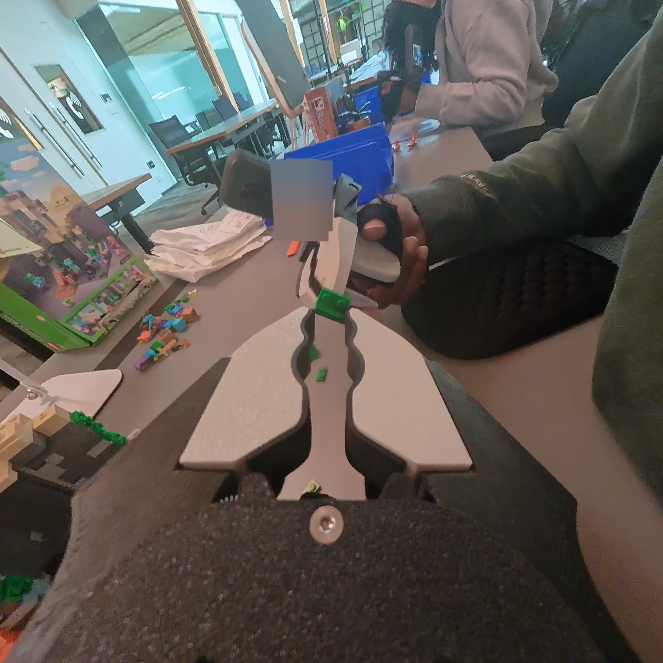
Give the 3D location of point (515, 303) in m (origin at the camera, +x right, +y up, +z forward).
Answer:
(0.163, 0.025, 0.249)

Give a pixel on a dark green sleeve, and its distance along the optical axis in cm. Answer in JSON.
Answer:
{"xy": [522, 200], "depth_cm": 27.7}

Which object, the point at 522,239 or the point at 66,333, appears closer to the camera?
the point at 522,239

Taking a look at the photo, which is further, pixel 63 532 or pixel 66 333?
pixel 66 333

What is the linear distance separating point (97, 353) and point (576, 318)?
616 millimetres

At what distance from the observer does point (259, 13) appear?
0.823 metres

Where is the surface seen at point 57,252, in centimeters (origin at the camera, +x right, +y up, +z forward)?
(-42.1, 12.1, 43.0)

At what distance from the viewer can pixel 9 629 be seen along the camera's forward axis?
7.14 inches

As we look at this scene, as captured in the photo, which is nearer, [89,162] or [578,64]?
[578,64]

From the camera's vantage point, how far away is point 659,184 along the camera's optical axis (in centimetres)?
16.2

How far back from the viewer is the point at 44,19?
3756 millimetres

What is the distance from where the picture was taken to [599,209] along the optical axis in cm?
27.6

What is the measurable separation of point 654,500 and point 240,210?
1.088ft

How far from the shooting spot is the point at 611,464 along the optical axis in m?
0.168

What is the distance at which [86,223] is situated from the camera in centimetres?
47.5

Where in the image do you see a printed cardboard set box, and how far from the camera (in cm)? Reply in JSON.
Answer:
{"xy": [63, 272], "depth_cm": 43.3}

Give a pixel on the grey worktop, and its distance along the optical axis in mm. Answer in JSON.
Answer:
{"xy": [504, 413], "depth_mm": 205}

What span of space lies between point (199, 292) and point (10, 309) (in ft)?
0.827

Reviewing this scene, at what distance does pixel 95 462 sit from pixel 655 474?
0.389m

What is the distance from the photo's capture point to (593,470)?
168 mm
